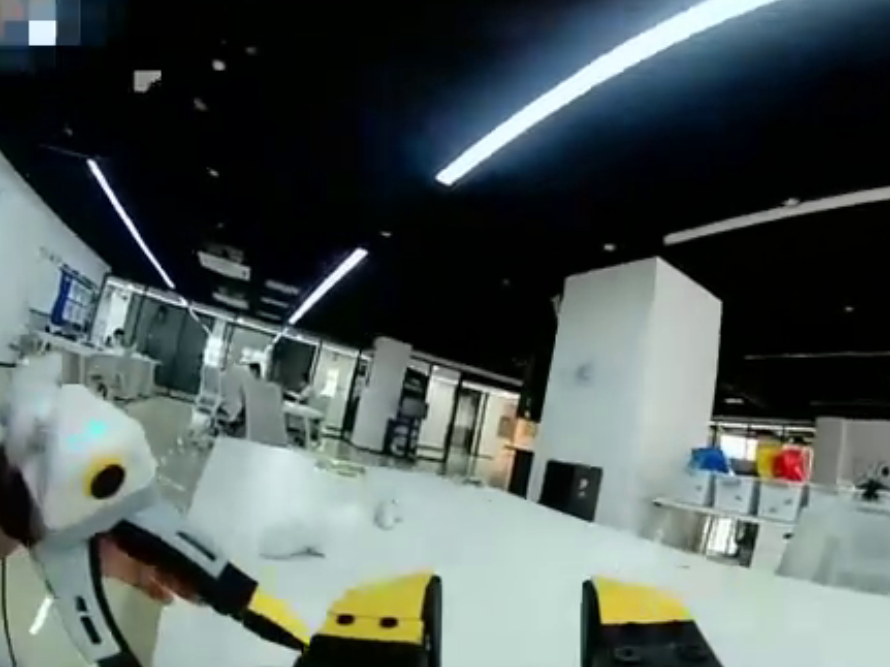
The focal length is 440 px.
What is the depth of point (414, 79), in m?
2.094
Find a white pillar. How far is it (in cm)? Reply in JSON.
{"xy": [630, 383], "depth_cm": 306.7}
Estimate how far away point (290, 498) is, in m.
0.849
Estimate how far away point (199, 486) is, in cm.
69.1
